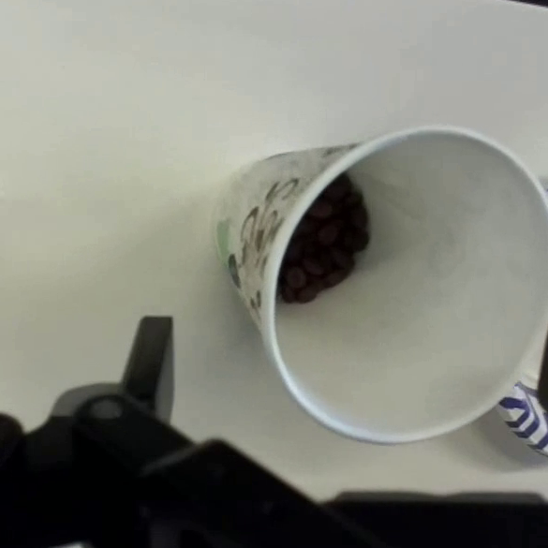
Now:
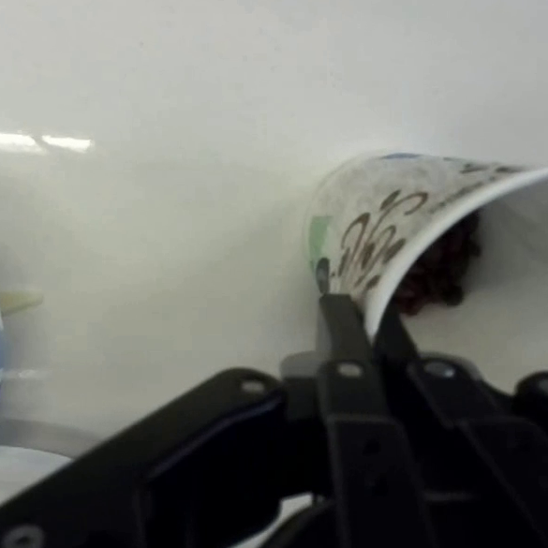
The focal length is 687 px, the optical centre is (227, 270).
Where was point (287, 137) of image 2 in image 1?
[195, 155]
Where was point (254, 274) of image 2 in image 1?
[166, 280]
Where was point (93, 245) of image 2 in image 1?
[14, 250]
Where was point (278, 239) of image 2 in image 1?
[188, 247]
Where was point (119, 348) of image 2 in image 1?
[37, 348]
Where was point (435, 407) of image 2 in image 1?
on the gripper
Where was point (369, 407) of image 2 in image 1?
on the gripper
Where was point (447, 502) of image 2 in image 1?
on the gripper
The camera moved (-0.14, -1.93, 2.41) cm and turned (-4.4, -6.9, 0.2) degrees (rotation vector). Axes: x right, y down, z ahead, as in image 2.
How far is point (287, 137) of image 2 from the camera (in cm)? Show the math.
Same point in image 1: (195, 155)
Lens distortion: small
With the camera's turn undone = (195, 155) rotated by (4.4, 6.9, -0.2) degrees = (278, 100)
Parallax in y = 100 − 137 = -37 px
Pixels from centre = 100 − 270 = -170 px
Depth = (focal length × move down − pixels from centre × move ahead) / parallax = (687 × (-1.93) − (-170) × 2.41) / (-37) = (-1325.91 − (-409.7)) / (-37) = -916.21 / (-37) = 24.8 cm
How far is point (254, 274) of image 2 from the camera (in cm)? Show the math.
Same point in image 1: (166, 280)
Lens distortion: small
With the camera's turn undone = (166, 280) rotated by (4.4, 6.9, -0.2) degrees = (249, 227)
Parallax in y = 227 − 274 = -47 px
Pixels from centre = 227 − 270 = -43 px
Depth = (focal length × move down − pixels from centre × move ahead) / parallax = (687 × (-1.93) − (-43) × 2.41) / (-47) = (-1325.91 − (-103.63)) / (-47) = -1222.28 / (-47) = 26.0 cm
